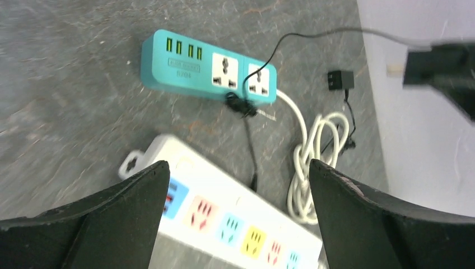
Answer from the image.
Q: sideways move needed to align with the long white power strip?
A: left 0.021m
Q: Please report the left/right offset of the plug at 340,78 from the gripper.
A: right 0.184m
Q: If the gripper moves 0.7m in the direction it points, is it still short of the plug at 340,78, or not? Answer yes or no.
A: no
